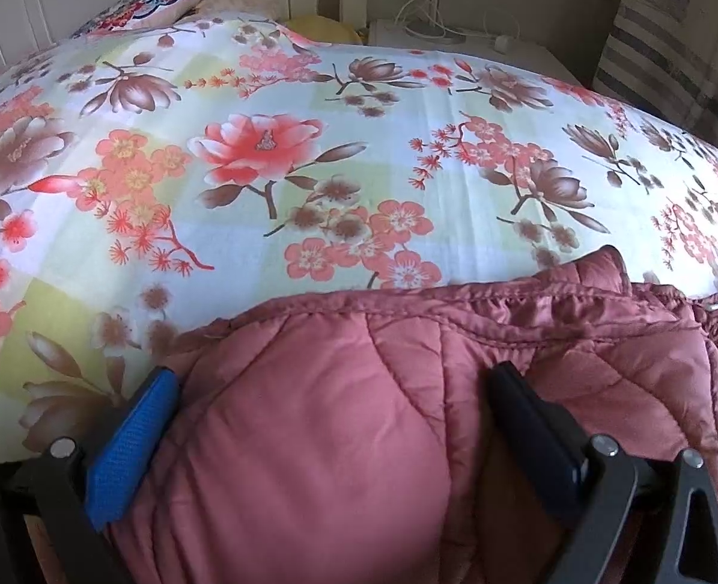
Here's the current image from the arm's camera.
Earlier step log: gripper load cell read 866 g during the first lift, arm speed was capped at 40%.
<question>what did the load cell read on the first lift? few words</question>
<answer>866 g</answer>
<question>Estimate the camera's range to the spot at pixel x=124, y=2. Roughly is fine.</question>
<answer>It's about 55 cm away.</answer>
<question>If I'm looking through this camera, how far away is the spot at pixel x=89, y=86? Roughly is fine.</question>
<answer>About 18 cm.</answer>
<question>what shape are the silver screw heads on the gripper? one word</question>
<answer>Round</answer>
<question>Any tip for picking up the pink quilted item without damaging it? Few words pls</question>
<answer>pinch a fold gently, don't yank</answer>
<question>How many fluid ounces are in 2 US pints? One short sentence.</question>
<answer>2 US pints is 32 US fluid ounces.</answer>
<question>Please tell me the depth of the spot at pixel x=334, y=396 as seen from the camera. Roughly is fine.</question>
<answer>11 cm or so.</answer>
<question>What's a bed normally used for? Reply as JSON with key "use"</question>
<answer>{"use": "sleeping or resting"}</answer>
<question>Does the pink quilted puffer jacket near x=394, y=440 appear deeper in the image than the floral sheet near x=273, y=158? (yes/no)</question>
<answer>no</answer>
